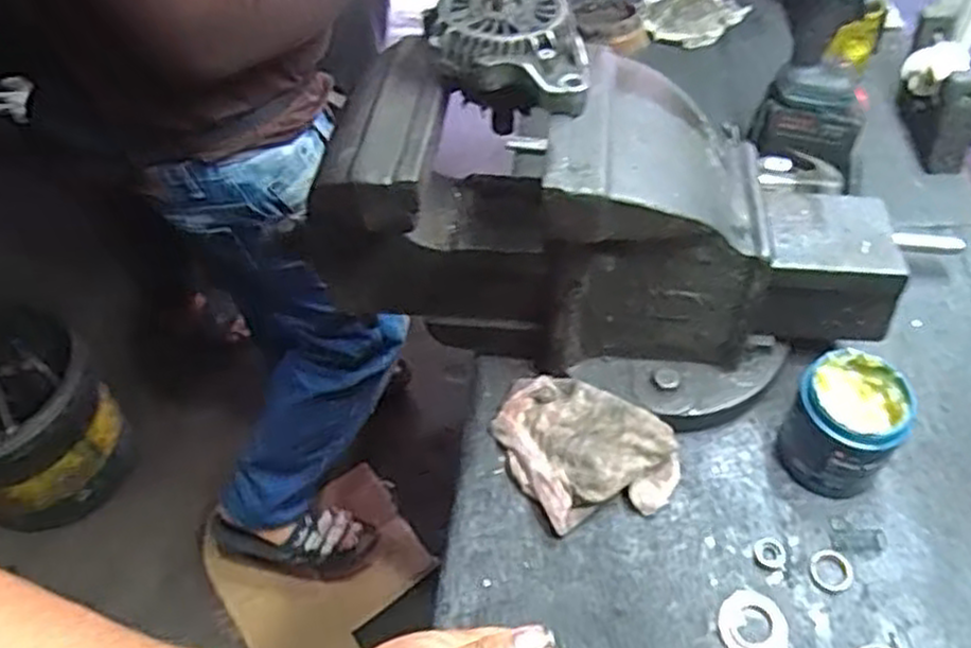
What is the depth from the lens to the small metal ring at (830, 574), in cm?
64.9
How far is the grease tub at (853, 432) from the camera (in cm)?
69.8
